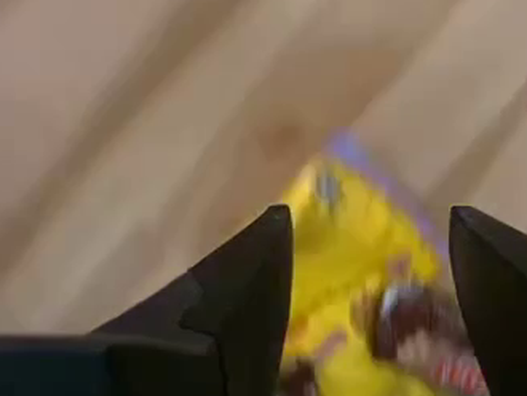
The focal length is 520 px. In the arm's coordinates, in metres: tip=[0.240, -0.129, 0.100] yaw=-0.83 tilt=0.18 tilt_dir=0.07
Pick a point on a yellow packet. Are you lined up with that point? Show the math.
Yellow packet: pixel (345, 251)
Spot straight below the gripper: (321, 127)
Gap right in the image ≈ 0.010 m
Gap up in the image ≈ -0.054 m
Image right, in the arm's axes = (cos(yaw), sin(yaw)) = (cos(-0.83), sin(-0.83)) = (0.675, -0.738)
Image up, in the arm's axes = (-sin(yaw), cos(yaw)) = (0.738, 0.675)
Move = gap right × image right + gap up × image up = 0.010 × (0.675, -0.738) + (-0.054) × (0.738, 0.675) = (-0.033, -0.044) m
Goal = tip + move = (0.240, -0.129) + (-0.033, -0.044) = (0.207, -0.173) m
Length of the move = √((-0.033)² + (-0.044)²) = 0.055 m
Lined up (within 0.02 m)? 0.055 ≥ 0.02, so no
